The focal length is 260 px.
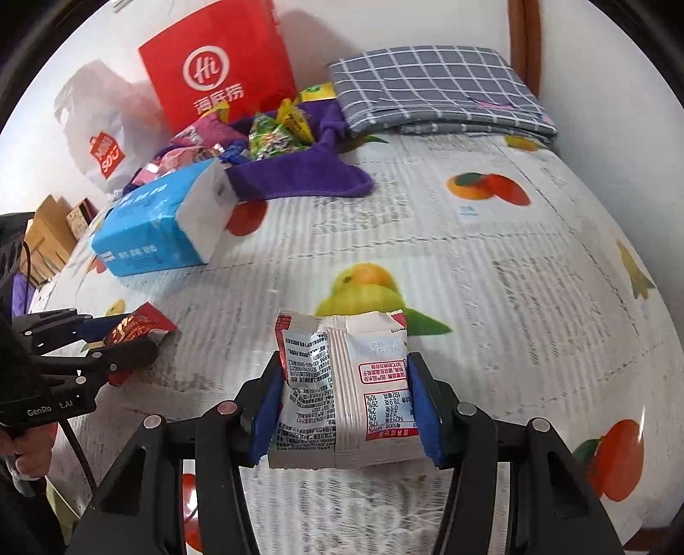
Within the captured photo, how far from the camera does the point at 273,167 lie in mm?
214

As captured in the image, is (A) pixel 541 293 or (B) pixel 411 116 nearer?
(A) pixel 541 293

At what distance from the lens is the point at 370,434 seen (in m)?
0.088

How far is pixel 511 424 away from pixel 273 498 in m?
0.110

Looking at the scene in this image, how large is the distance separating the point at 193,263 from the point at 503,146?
0.367 meters

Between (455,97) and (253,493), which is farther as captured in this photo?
(455,97)

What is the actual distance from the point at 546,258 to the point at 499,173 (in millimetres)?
117

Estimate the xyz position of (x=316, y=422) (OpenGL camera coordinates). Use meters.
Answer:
(-0.011, -0.049, -0.089)

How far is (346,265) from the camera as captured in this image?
0.172m

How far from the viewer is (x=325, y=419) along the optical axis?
3.52 inches

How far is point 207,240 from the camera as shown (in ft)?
0.643

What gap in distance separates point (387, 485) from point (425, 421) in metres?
0.047

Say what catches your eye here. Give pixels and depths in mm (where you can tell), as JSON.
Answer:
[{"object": "white plastic bag", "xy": [98, 128]}, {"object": "white snack packet", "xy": [346, 393], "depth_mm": 96}, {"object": "folded grey checked cloth", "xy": [436, 90], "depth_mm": 296}]

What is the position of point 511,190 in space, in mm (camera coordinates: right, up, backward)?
(152, 93, -197)

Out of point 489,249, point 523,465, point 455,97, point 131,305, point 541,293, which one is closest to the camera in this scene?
point 523,465

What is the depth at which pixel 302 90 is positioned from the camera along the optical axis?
40.3cm

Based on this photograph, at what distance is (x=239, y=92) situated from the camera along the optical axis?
1.006 ft

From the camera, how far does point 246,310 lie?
0.533ft
